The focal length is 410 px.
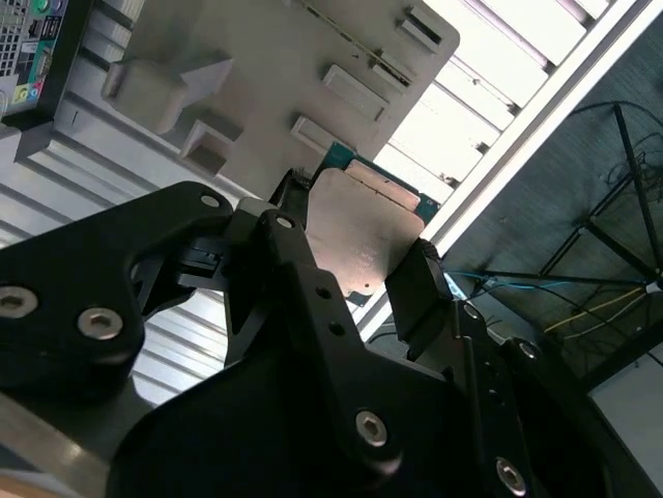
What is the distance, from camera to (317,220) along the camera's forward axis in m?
0.147

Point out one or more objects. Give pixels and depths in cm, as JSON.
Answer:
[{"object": "cpu", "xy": [356, 233], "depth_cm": 15.0}, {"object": "grey plastic holder block", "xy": [259, 62], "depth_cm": 32.7}]

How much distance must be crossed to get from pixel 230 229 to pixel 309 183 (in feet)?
0.150

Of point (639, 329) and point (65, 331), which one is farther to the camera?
point (639, 329)

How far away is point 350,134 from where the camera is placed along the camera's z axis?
35.1cm

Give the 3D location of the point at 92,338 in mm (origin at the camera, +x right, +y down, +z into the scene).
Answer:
(-35, 14, 60)

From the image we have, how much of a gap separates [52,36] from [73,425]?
1.160 ft

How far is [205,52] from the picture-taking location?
0.324 meters

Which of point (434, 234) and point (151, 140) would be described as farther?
point (434, 234)

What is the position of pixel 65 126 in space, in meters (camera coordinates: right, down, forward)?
(-0.233, -0.106, 0.358)

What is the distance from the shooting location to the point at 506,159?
367mm

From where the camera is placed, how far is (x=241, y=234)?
11.0 centimetres

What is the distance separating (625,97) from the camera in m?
1.123

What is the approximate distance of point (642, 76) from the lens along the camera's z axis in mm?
1101

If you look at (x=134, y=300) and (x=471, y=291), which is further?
(x=471, y=291)

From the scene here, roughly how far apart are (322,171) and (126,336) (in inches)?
3.53

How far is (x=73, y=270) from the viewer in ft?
0.226

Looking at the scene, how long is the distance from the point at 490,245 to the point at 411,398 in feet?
4.428
